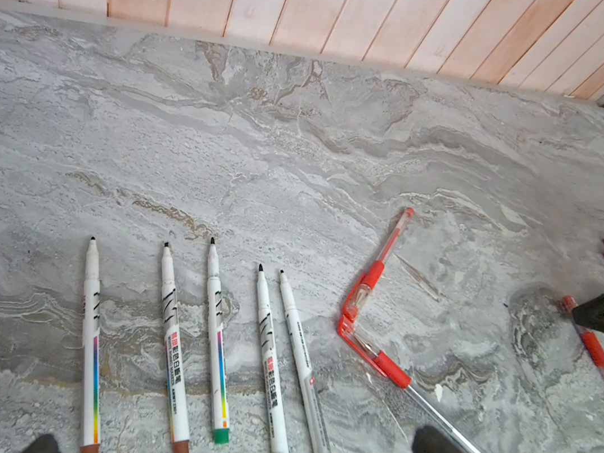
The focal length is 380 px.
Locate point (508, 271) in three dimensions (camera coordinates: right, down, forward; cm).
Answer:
(20.7, 4.4, 43.7)

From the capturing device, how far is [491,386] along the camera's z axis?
34.8cm

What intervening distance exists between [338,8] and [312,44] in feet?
0.165

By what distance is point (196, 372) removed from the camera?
0.241 meters

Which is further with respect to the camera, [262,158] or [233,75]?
[233,75]

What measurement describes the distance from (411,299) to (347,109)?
0.221 meters

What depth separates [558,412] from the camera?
1.205ft

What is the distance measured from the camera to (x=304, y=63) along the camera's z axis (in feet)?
1.555

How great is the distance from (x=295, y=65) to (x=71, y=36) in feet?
0.812

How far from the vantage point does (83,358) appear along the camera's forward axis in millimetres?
213

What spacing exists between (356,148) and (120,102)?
0.816 ft

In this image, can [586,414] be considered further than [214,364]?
Yes

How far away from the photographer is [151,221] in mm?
279

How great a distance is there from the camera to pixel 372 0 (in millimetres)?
509

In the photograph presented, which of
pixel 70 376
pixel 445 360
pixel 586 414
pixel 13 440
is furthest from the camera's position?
pixel 586 414

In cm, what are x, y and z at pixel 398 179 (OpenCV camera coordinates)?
(9.9, -4.7, 43.7)

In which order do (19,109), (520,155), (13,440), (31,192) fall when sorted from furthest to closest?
1. (520,155)
2. (19,109)
3. (31,192)
4. (13,440)

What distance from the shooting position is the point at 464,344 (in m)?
0.359

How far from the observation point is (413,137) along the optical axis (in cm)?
49.0

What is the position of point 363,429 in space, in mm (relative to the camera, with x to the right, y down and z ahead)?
(41, 134, 277)

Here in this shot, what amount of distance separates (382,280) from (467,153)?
251 millimetres

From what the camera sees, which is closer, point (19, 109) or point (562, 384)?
point (19, 109)

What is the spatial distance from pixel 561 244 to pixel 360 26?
350 mm
